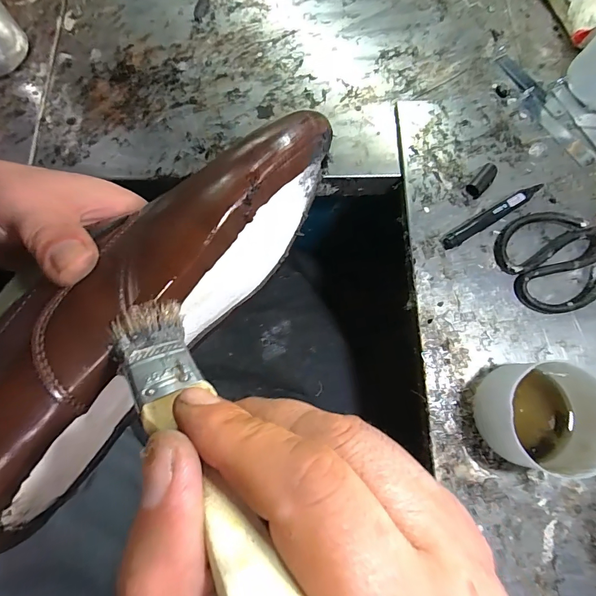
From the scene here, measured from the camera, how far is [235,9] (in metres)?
0.48

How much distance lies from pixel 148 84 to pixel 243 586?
52.1cm

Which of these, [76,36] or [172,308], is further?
[76,36]

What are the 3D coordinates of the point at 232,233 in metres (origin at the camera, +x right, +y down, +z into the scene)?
(-0.028, -0.028, 0.155)

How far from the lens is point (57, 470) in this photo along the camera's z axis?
0.16m

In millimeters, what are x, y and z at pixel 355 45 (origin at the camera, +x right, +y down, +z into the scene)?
(73, -321, 464)

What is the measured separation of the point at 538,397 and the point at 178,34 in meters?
0.59

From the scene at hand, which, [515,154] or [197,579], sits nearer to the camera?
[197,579]

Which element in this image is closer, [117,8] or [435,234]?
[435,234]

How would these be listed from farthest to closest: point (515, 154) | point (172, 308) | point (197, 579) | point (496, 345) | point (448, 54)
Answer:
point (448, 54) > point (515, 154) > point (496, 345) > point (172, 308) > point (197, 579)

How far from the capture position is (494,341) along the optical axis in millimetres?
370

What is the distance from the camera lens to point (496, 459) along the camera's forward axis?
1.119 feet

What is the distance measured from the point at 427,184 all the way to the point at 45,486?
1.358 ft

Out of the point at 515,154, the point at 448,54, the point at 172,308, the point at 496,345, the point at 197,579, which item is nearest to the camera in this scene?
the point at 197,579

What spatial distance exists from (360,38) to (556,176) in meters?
0.29

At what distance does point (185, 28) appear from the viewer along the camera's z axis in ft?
1.54

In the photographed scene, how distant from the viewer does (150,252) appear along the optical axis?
0.491 ft

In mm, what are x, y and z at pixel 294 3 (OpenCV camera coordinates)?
(-4, -392, 487)

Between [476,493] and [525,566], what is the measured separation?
6.9cm

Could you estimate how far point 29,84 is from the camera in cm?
44.9

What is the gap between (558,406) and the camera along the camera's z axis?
13.56 inches

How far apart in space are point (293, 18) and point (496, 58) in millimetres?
265

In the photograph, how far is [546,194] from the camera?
0.41 meters
